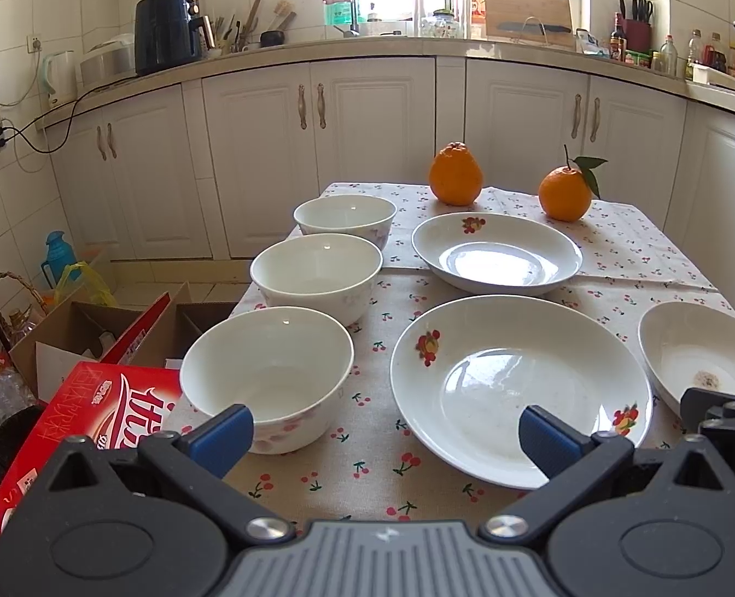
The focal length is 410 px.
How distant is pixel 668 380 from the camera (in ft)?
0.844

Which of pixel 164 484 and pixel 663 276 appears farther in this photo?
pixel 663 276

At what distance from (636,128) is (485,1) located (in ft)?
2.525

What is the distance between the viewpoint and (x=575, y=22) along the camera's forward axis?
1250mm

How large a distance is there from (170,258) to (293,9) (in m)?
1.152

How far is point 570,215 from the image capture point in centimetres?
53.2

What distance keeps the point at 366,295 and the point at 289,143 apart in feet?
3.442

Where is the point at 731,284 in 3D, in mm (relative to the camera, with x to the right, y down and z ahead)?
(984, -49, 776)

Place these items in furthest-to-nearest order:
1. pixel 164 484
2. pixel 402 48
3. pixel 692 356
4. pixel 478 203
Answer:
1. pixel 402 48
2. pixel 478 203
3. pixel 692 356
4. pixel 164 484

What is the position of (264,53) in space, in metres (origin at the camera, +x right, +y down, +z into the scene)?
(-0.315, -0.736, 1.037)

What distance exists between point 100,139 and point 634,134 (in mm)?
1909

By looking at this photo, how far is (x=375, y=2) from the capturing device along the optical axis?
4.524 ft

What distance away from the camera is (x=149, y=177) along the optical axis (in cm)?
133.5

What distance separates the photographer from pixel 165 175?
1.326 metres

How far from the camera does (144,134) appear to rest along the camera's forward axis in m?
1.241

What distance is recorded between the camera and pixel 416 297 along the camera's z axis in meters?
0.385

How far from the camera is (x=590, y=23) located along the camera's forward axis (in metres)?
1.196

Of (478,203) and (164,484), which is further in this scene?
(478,203)

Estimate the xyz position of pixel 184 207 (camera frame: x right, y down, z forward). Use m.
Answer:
(-0.686, -0.342, 1.388)

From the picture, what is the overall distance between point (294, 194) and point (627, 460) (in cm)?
133.1

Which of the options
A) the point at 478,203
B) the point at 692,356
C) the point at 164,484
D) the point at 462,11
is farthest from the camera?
the point at 462,11

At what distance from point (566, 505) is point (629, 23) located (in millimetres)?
1830

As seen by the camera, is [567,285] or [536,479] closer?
[536,479]
